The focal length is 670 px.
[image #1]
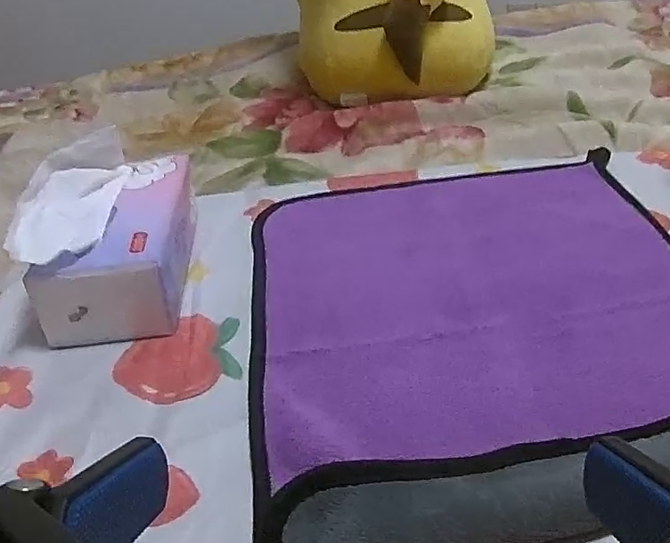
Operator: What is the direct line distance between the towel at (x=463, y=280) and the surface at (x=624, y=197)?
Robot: 17.5 centimetres
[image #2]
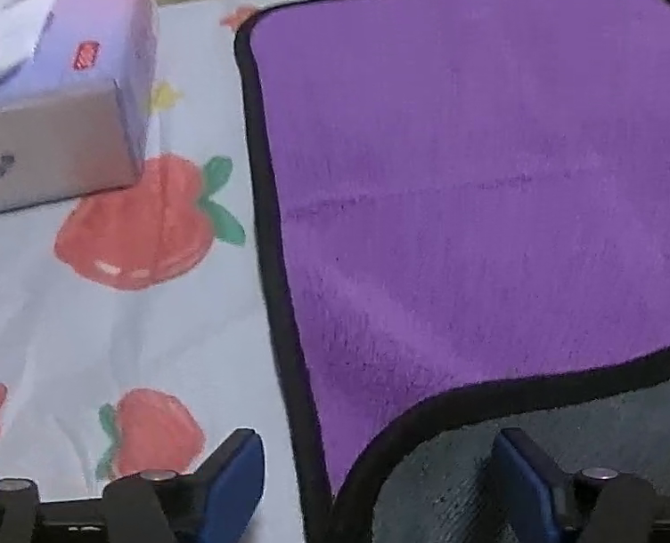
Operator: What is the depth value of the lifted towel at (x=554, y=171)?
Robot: 27.2 centimetres
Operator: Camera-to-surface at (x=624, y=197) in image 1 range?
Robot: 49.2 centimetres
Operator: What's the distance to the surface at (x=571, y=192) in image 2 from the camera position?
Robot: 26.2 centimetres
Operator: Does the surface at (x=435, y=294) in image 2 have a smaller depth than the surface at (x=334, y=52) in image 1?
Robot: yes
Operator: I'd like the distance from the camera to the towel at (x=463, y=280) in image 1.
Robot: 42.3 centimetres
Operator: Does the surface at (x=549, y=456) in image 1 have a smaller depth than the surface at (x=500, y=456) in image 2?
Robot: no
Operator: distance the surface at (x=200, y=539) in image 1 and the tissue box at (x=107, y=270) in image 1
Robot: 17.5 centimetres
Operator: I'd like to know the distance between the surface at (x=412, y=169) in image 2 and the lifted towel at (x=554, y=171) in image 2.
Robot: 6.1 centimetres
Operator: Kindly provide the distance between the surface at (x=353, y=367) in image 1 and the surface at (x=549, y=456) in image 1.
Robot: 12.4 centimetres
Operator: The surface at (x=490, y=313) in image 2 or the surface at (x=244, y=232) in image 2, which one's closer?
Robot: the surface at (x=490, y=313) in image 2
